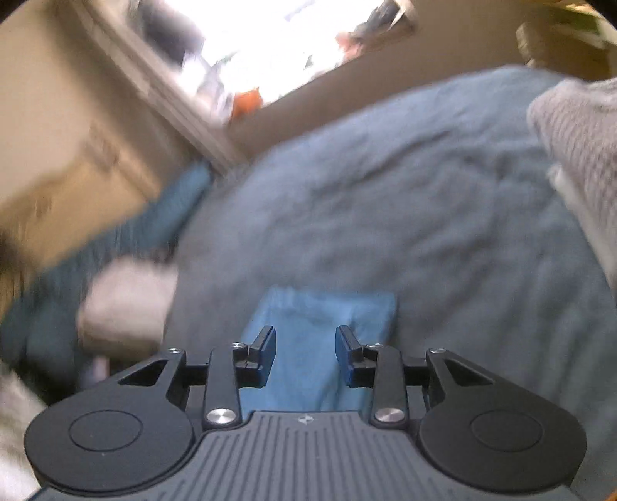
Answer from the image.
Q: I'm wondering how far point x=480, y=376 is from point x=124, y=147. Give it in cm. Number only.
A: 201.2
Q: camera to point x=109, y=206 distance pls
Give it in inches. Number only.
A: 53.5
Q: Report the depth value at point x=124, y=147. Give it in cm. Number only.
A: 145.4
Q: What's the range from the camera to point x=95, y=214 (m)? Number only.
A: 1.273
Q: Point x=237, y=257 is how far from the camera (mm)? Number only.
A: 701
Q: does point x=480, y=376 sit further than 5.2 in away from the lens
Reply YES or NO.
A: NO.
